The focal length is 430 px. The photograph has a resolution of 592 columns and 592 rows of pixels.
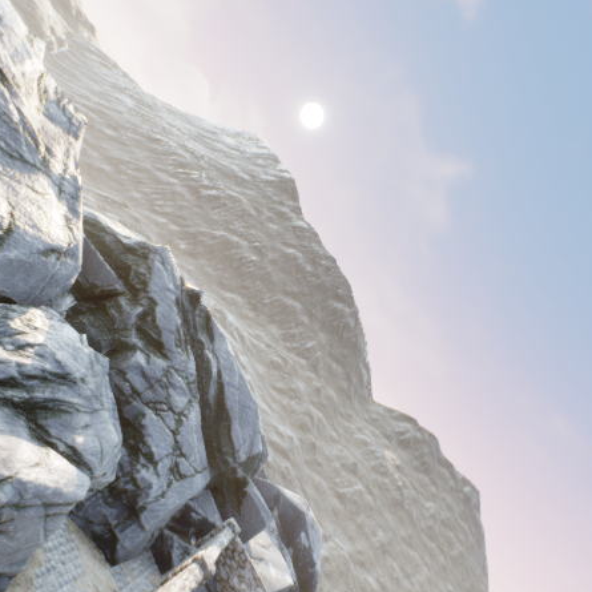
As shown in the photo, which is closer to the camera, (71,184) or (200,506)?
(71,184)

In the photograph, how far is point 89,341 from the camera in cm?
1654

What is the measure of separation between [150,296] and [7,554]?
11.1 meters

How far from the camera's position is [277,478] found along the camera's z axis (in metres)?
44.7

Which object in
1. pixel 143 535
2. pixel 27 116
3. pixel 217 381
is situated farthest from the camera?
pixel 217 381

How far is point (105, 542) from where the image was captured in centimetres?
1357

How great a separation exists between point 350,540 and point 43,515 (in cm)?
5615

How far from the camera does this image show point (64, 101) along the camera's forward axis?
16.0m

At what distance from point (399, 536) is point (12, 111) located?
268ft

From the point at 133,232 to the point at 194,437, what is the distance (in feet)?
185

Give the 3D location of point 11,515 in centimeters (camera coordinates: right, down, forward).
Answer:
(-576, 445, 828)

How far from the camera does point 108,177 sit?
252 ft

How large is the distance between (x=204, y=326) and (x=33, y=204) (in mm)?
10501

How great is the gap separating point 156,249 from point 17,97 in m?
8.16

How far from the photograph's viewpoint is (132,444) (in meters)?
14.9

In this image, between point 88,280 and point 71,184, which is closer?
point 71,184

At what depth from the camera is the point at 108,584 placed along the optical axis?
41.7 ft

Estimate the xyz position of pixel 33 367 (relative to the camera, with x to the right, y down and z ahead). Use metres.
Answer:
(-6.64, 1.84, 10.57)

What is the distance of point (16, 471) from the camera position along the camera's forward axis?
8527 mm

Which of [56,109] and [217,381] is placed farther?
[217,381]

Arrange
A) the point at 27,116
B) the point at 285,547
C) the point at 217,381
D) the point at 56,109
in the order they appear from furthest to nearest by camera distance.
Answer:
the point at 285,547, the point at 217,381, the point at 56,109, the point at 27,116

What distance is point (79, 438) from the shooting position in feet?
36.2

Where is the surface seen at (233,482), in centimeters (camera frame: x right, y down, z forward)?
(-307, 905, 2007)
